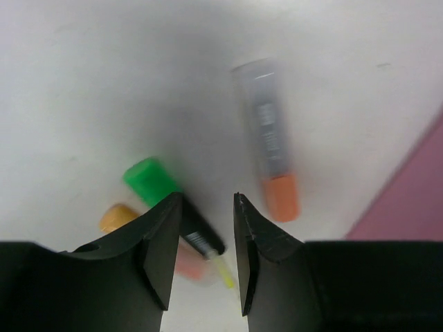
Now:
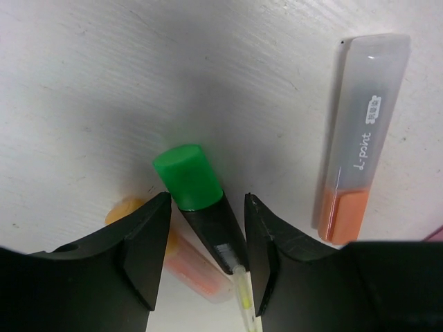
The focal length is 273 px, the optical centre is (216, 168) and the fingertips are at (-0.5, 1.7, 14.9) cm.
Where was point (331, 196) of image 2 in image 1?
[266, 183]
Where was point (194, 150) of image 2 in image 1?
[152, 162]
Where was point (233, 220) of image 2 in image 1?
[194, 213]
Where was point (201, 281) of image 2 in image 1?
[187, 267]
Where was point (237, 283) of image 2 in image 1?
[217, 267]
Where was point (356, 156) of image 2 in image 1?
[266, 151]
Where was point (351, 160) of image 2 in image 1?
[265, 154]
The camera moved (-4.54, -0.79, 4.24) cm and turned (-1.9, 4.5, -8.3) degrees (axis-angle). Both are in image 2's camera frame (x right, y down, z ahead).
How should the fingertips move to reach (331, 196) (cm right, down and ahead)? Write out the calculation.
Match in image 1: (266, 183)
Lens distortion: small
Without the rotation = (266, 183) rotated by (1.9, -4.5, 8.3) degrees = (242, 179)
Disparity in x = 242 - 331 = -89 px
Pixels from centre = 242 - 216 = 26 px
Depth = (focal length * move right - pixels from centre * move ahead) / disparity = (273 * (-4.54) - 26 * 4.24) / (-89) = (-1239.42 - 110.24) / (-89) = -1349.66 / (-89) = 15.2 cm
Right of the camera = (x - centre x) * depth / focal length = (331 - 216) * 15.2 / 273 = 6.4 cm
Down from the camera = (y - centre y) * depth / focal length = (196 - 168) * 15.2 / 273 = 1.6 cm
Offset = (right, down, depth) - fingertips = (6.4, 1.6, 15.2) - (-0.5, 1.7, 14.9) = (6.9, -0.1, 0.3) cm
Would closing now pinch that exact spot? no
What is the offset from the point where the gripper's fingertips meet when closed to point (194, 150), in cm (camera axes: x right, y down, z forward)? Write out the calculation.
Match in image 1: (152, 162)
Lens distortion: small
Without the rotation = (152, 162) rotated by (1.9, -4.5, 8.3) degrees = (131, 142)
Disparity in x = 131 - 194 = -63 px
Pixels from centre = 131 - 216 = -85 px
Depth = (focal length * move right - pixels from centre * move ahead) / disparity = (273 * (-4.54) - (-85) * 4.24) / (-63) = (-1239.42 - (-360.4)) / (-63) = -879.02 / (-63) = 14.0 cm
Right of the camera = (x - centre x) * depth / focal length = (194 - 216) * 14.0 / 273 = -1.1 cm
Down from the camera = (y - centre y) * depth / focal length = (150 - 168) * 14.0 / 273 = -0.9 cm
Offset = (right, down, depth) - fingertips = (-1.1, -0.9, 14.0) - (-0.5, 1.7, 14.9) = (-0.6, -2.6, -0.9) cm
Would closing now pinch that exact spot? no
